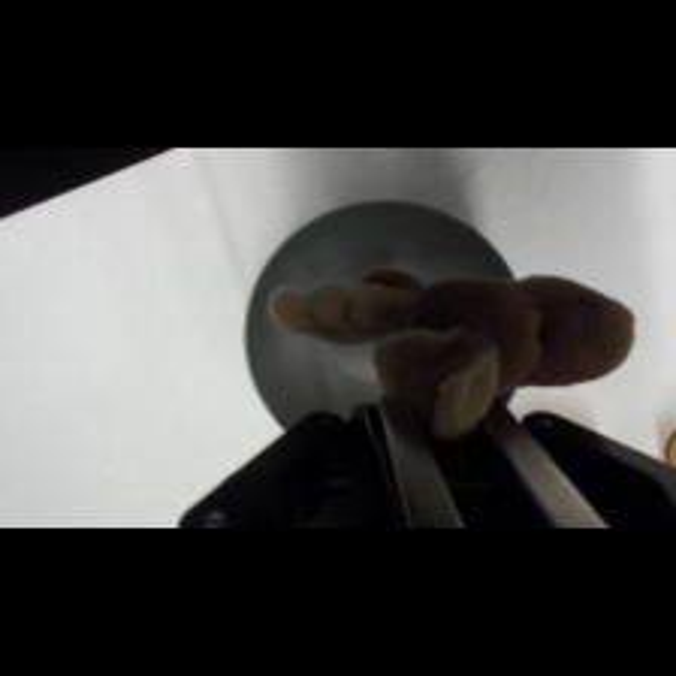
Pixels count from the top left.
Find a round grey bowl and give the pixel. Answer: column 309, row 279
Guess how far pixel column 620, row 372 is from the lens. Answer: Roughly 27.4 cm from the viewpoint.
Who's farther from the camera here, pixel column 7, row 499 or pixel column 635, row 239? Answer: Farther: pixel column 7, row 499
